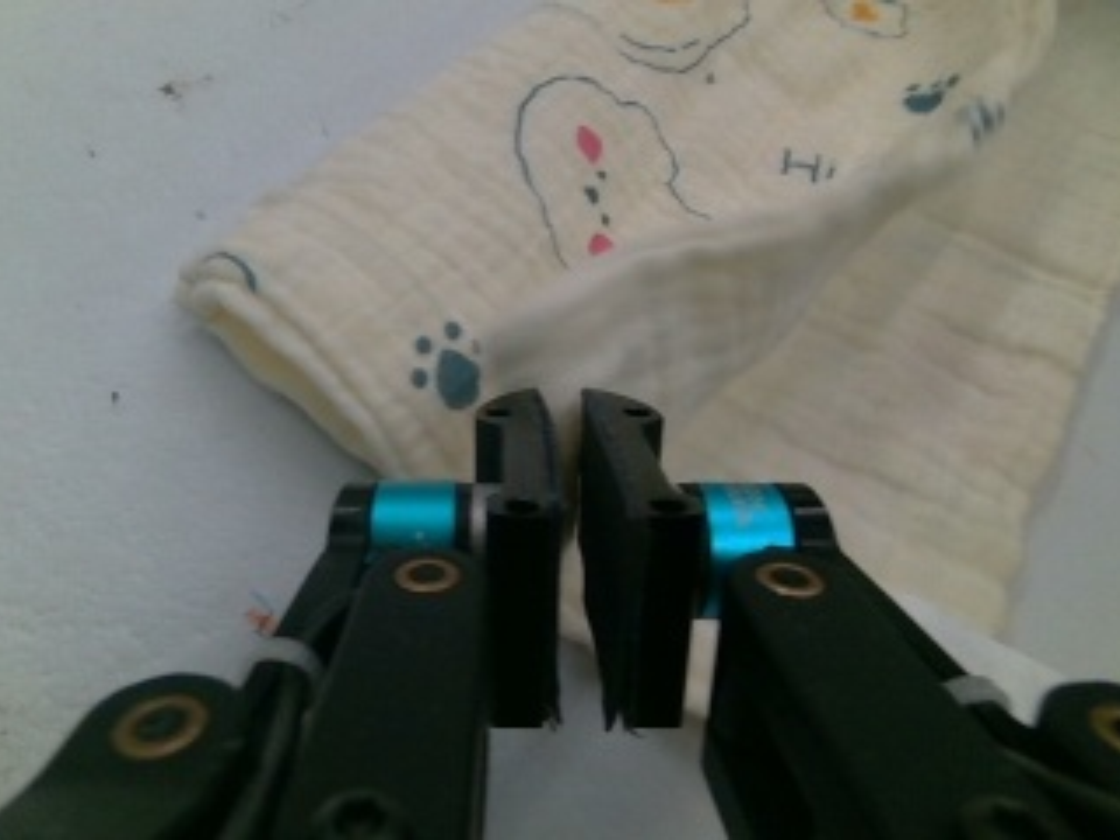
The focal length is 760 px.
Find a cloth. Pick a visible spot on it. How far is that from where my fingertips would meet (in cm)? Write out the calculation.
Where the fingertips would meet: at (551, 470), depth ≈ 11.4 cm
Cloth: at (680, 271), depth ≈ 14.4 cm
Ahead = object depth − fingertip depth = 14.4 − 11.4 = 3.0 cm
Right of the fingertips ≈ 2.7 cm
Down from the fingertips ≈ -3.6 cm
Total distance = √(ahead² + right² + down²) = √(3.0² + 2.7² + (-3.6)²) = 5.4 cm
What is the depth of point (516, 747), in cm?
11.6
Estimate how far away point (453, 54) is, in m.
0.206
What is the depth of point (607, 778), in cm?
11.6
